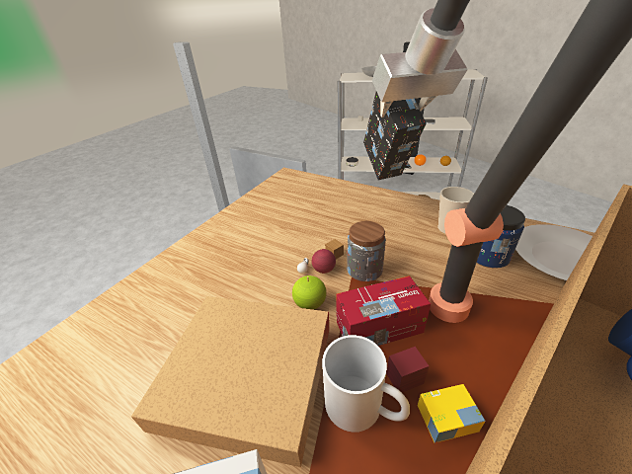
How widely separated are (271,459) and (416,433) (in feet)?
0.619

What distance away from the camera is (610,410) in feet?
1.393

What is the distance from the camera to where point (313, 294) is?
1.822ft

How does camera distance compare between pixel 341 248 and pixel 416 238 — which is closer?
pixel 341 248

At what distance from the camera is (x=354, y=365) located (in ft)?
1.515

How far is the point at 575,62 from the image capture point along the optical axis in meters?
0.266

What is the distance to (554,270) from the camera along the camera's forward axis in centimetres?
63.4

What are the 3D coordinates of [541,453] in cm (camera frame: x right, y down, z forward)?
(27.5, 26.4, 38.9)

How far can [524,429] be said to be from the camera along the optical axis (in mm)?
412

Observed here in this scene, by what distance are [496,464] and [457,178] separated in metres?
2.707

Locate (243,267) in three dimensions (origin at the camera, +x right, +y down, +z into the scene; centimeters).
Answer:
(-15.7, 6.5, 69.4)

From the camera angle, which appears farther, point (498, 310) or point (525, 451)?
point (498, 310)

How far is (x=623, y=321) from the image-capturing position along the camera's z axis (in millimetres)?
456

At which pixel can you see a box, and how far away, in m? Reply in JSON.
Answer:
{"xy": [241, 379], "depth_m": 0.438}

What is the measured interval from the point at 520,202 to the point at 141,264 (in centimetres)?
257.3

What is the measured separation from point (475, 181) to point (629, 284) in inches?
88.81

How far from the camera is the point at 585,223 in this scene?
6.715 feet

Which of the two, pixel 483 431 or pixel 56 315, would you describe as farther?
pixel 56 315
